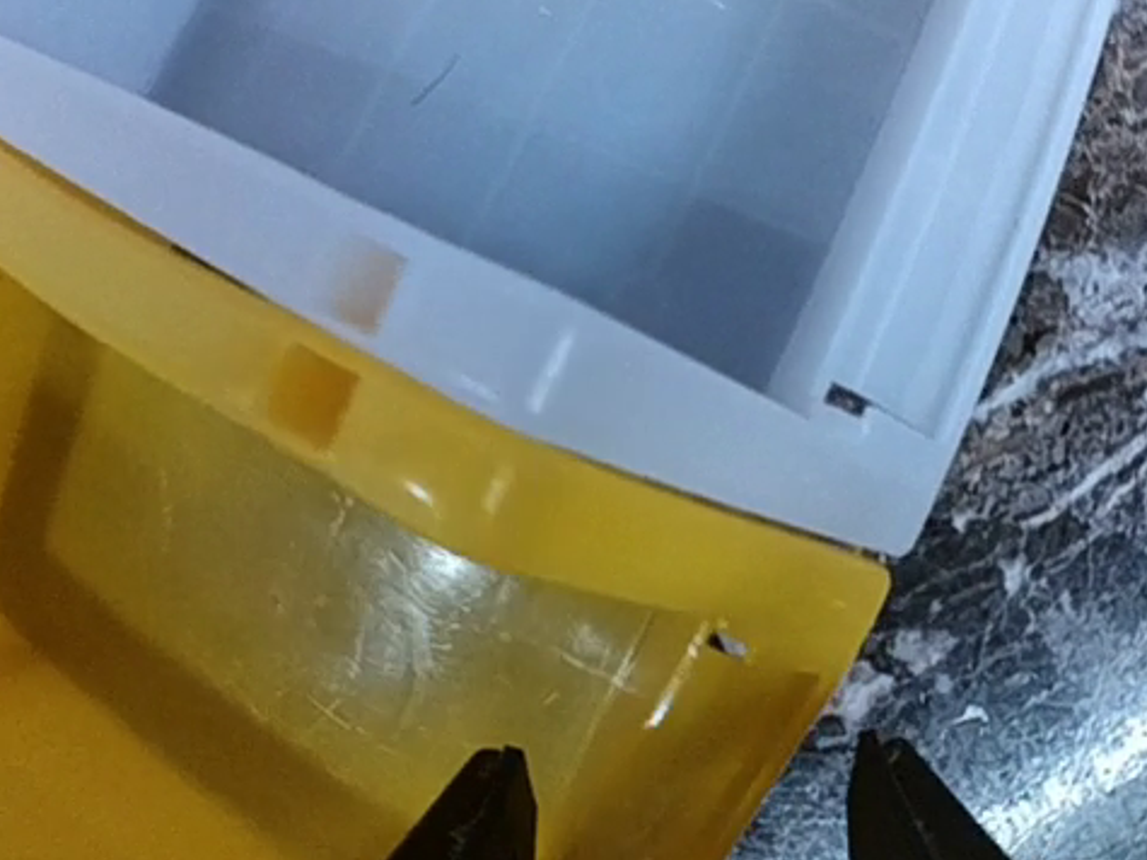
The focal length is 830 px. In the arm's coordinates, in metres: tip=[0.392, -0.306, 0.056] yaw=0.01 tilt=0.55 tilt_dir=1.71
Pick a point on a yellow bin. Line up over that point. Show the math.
Yellow bin: at (286, 636)
Spot straight below the gripper: (692, 785)
Gap right in the picture ≈ -0.079 m
Gap up in the picture ≈ 0.008 m
Picture right, in the arm's axes = (cos(yaw), sin(yaw)) = (cos(0.01), sin(0.01)) = (1.000, 0.010)
Picture up, in the arm's axes = (-sin(yaw), cos(yaw)) = (-0.010, 1.000)
Move = gap right × picture right + gap up × picture up = -0.079 × (1.000, 0.010) + 0.008 × (-0.010, 1.000) = (-0.079, 0.007) m
New position = tip + move = (0.392, -0.306) + (-0.079, 0.007) = (0.313, -0.299) m
Length of the move = √((-0.079)² + 0.007²) = 0.079 m
Lined up already (within 0.02 m)? 0.079 ≥ 0.02, so no
